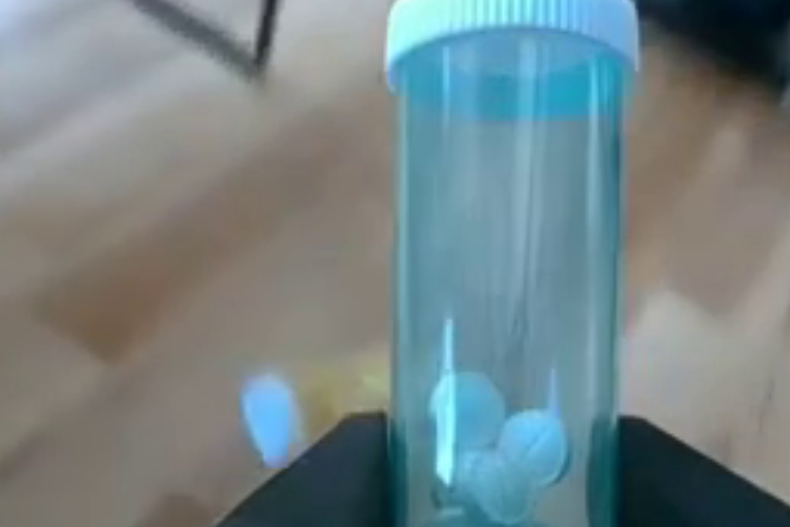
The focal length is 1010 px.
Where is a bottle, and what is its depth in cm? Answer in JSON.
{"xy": [512, 35], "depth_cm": 10.2}
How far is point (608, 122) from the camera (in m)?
0.105
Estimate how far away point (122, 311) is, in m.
0.335
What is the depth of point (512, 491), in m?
0.096
